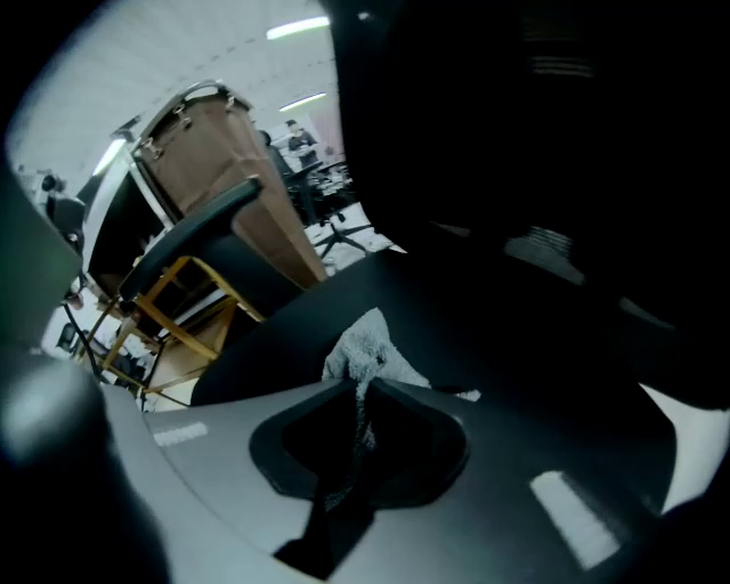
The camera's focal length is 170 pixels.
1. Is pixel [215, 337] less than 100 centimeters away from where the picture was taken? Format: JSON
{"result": true}
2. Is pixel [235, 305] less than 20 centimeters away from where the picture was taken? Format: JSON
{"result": false}
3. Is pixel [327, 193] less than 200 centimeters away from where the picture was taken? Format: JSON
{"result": true}
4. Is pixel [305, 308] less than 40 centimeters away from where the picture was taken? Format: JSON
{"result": true}
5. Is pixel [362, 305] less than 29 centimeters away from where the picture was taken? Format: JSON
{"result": true}
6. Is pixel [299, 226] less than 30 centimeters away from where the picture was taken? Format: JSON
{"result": false}
